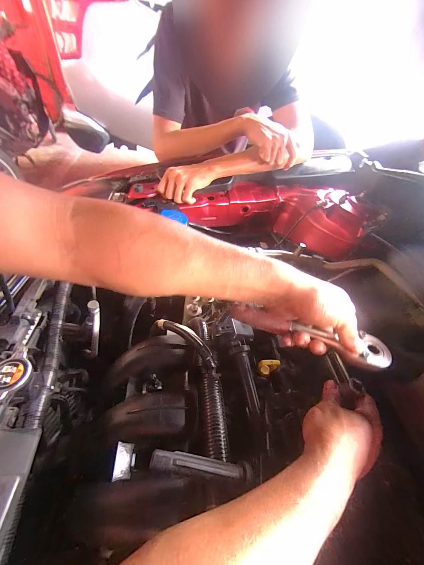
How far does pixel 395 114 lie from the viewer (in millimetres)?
874

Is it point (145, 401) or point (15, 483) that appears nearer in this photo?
point (15, 483)

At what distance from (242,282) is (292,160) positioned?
1.500 ft

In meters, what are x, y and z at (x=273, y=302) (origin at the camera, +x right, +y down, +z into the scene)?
(0.073, 0.024, 0.272)

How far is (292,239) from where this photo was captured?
0.607m

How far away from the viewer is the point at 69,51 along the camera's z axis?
1071mm

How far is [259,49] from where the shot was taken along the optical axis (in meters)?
0.668

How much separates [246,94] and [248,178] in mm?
469

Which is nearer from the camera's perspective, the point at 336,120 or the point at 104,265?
the point at 104,265

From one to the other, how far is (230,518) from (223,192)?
623 millimetres

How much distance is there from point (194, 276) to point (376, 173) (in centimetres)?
58.2

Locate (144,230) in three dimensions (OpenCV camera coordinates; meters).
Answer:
(-0.065, -0.050, 0.221)

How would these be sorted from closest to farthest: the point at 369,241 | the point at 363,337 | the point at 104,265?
the point at 104,265 < the point at 363,337 < the point at 369,241

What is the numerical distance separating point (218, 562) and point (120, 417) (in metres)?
0.208

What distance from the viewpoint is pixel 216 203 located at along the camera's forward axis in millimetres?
600

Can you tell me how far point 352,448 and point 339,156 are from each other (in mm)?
735

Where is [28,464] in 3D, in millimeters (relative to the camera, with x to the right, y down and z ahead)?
(-205, 203, 257)

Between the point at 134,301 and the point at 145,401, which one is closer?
the point at 145,401

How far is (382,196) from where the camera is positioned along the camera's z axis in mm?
537

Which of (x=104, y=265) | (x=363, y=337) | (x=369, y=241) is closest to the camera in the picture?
(x=104, y=265)

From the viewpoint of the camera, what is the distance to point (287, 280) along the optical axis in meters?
0.250

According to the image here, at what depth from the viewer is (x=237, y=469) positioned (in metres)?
0.249

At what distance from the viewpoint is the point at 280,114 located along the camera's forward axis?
0.624 metres
